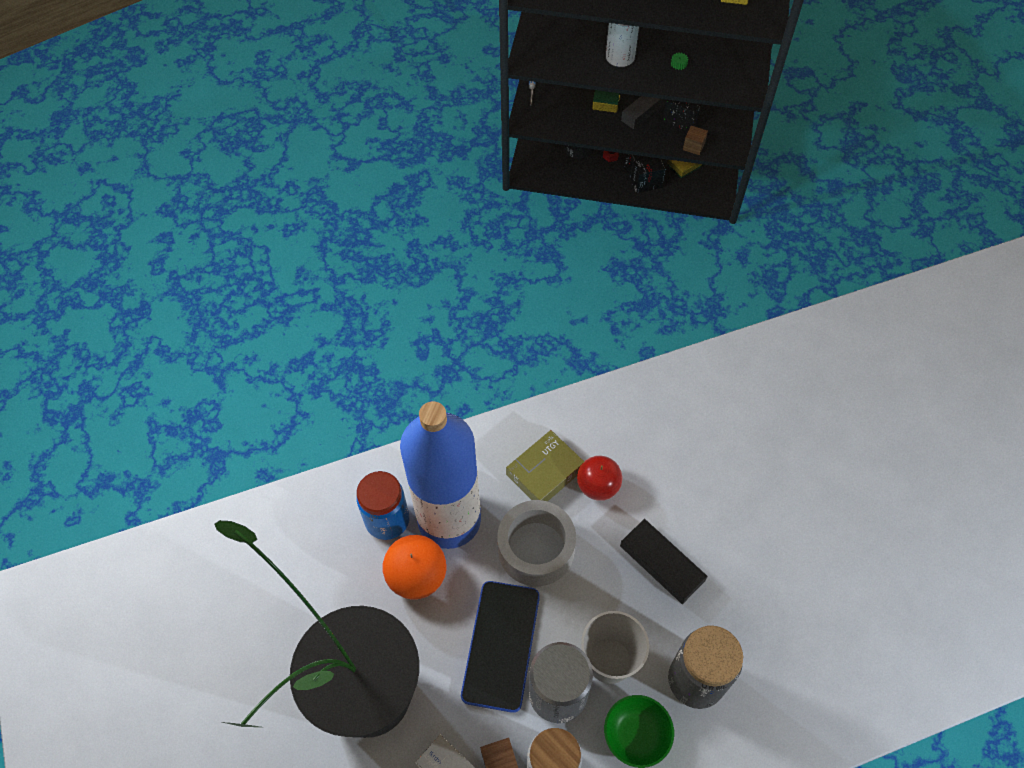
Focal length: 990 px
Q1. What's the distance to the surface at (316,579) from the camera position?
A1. I'd estimate 1.33 meters.

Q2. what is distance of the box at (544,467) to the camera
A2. Maybe 1.37 meters.

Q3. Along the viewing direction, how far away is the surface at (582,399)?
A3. The camera is 1.46 meters from the surface at (582,399).

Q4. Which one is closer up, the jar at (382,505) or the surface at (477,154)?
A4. Should be the jar at (382,505).

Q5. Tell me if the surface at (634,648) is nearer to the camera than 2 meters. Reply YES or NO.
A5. YES.

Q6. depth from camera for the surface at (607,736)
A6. I'd say 1.20 meters.

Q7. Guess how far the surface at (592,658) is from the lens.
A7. About 1.27 meters.

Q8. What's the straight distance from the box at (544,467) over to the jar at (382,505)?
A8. Close to 0.24 meters.

